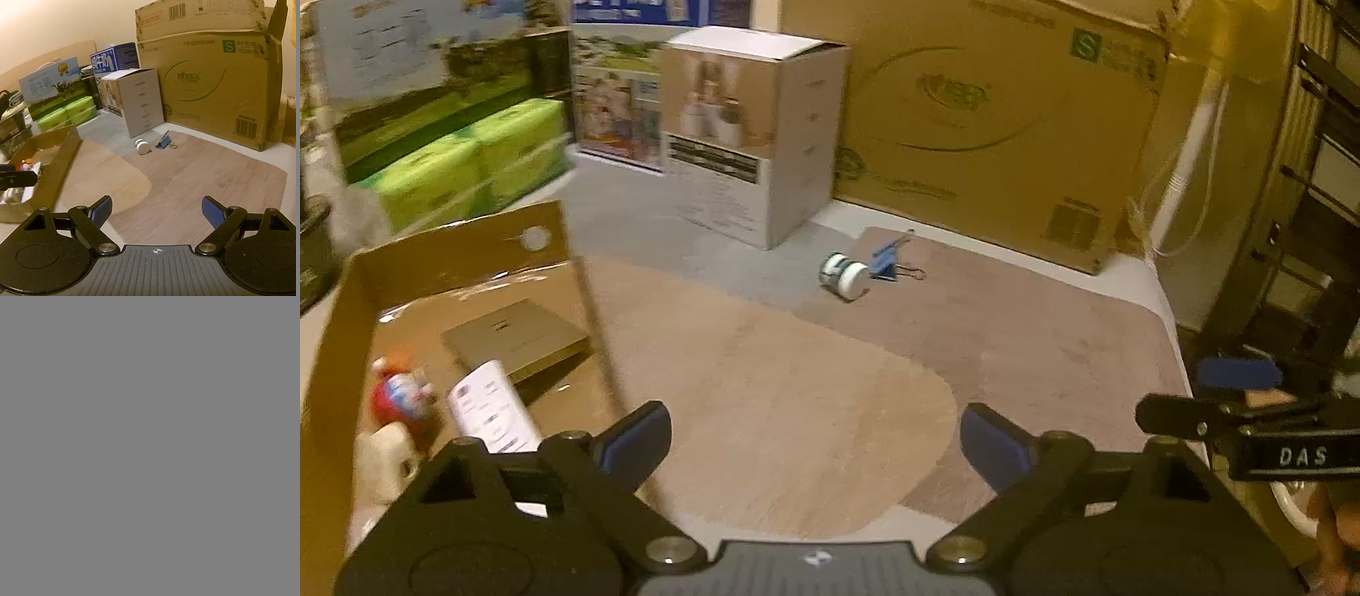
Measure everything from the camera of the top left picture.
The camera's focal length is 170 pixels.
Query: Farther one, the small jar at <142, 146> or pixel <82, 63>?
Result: pixel <82, 63>
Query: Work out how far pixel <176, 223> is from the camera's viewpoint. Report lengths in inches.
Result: 9.7 in
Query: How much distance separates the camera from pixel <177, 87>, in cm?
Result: 44.6 cm
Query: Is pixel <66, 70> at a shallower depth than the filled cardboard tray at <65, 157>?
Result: no
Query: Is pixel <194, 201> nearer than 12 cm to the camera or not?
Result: no
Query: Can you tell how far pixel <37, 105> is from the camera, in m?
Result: 0.585 m
